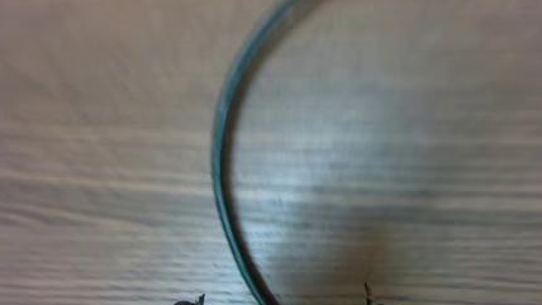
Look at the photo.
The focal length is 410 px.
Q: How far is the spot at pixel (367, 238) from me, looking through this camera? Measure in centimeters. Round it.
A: 16cm
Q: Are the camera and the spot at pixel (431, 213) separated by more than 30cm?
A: no
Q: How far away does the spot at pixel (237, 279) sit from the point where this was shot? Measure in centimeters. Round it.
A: 17cm
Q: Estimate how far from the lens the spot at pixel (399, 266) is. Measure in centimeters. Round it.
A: 16cm
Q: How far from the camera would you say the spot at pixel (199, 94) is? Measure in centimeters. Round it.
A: 18cm
